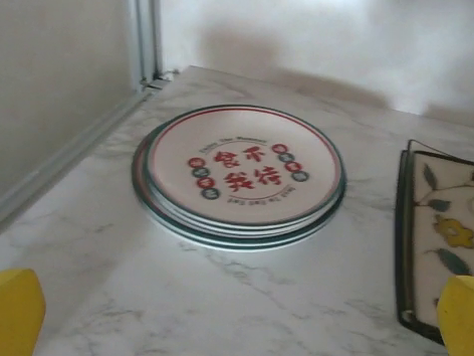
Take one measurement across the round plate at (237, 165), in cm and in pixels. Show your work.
Physical size ≈ 17.7 cm
Edge pixels: (147, 160), (342, 170)
Apparent size = √((342 - 147)² + (170 - 160)²) = 195 px
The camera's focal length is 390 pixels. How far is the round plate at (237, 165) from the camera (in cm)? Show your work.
Distance from the camera = focal length × physical size / apparent size = 390 × 17.7 / 195 = 35.4 cm
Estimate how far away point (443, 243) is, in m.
0.301
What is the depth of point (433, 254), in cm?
29.1
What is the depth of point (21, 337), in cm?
8.8
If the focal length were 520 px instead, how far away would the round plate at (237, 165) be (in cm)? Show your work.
Distance from the camera = focal length × physical size / apparent size = 520 × 17.7 / 195 = 47.2 cm
